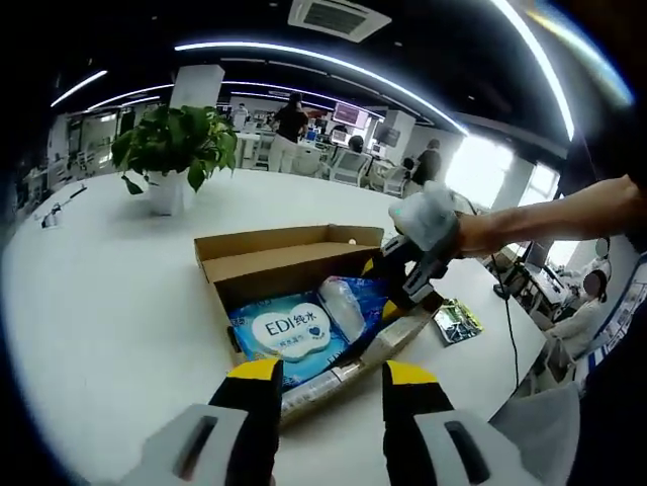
Compute the depth of the spot at (316,410) in camera coordinates.
(a) 1.1 feet
(b) 0.7 feet
b
What depth does the camera see the spot at (391,186) at?
(a) 6.5 feet
(b) 9.9 feet
b
From where the camera stands, is the spot at (268,102) or the spot at (366,159) closer?
(a) the spot at (268,102)
(b) the spot at (366,159)
b
How do the spot at (183,138) and the spot at (398,170) compare, which is closer to the camera?
(a) the spot at (398,170)
(b) the spot at (183,138)
b
what depth is the spot at (271,162) at
(a) 8.1 feet
(b) 5.2 feet
(c) 2.1 feet
(d) 3.3 feet
a
